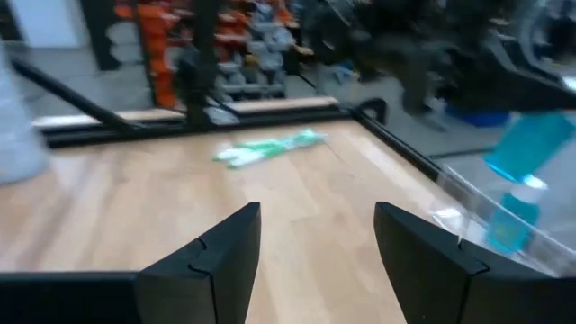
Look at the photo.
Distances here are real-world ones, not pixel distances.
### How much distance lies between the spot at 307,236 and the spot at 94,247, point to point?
That's roughly 25.5 cm.

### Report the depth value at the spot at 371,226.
37.7 cm or so.

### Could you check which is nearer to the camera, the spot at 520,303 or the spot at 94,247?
Looks like the spot at 520,303.

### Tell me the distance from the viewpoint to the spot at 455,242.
7.1 cm.

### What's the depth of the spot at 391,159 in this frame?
The camera is 53.3 cm from the spot at 391,159.

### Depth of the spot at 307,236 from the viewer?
It's 36.1 cm away.

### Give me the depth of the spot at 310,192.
That's 44.3 cm.

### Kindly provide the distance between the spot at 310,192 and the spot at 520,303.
39.8 cm

